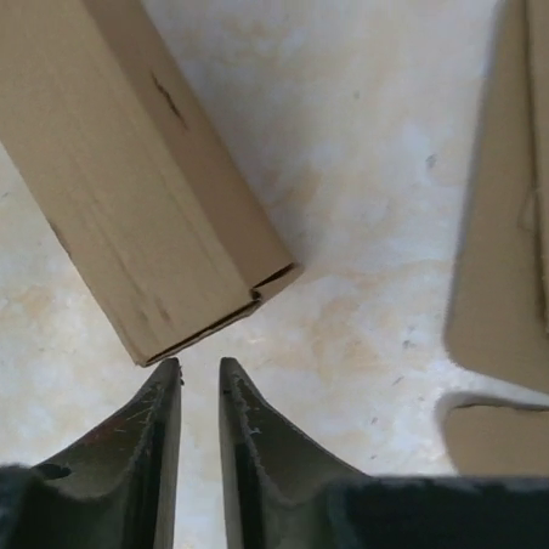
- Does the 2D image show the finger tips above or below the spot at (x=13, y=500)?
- above
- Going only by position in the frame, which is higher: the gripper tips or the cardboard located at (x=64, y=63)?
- the cardboard located at (x=64, y=63)
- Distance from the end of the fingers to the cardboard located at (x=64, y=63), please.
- ~4.2 inches
